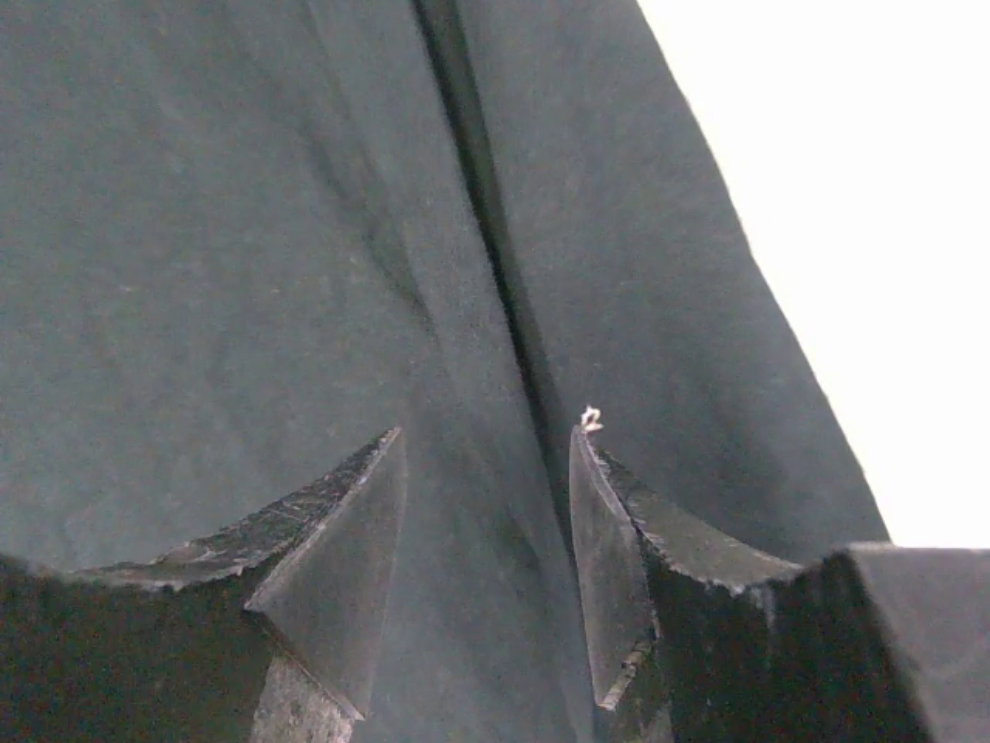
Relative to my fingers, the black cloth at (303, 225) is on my left.
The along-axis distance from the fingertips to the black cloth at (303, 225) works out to 0.06 metres.
